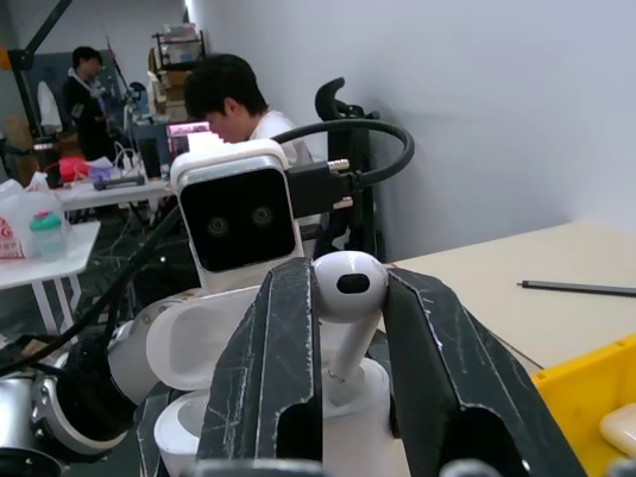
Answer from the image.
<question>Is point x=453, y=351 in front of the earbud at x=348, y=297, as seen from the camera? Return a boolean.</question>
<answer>true</answer>
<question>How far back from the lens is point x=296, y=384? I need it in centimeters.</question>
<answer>6.0 centimeters</answer>
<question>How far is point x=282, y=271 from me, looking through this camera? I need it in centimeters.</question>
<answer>8.8 centimeters</answer>
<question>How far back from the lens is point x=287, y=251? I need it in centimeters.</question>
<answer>18.1 centimeters</answer>
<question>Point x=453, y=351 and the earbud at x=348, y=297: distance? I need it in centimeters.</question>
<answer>3.2 centimeters</answer>
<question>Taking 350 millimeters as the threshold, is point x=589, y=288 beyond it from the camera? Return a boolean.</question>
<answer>true</answer>
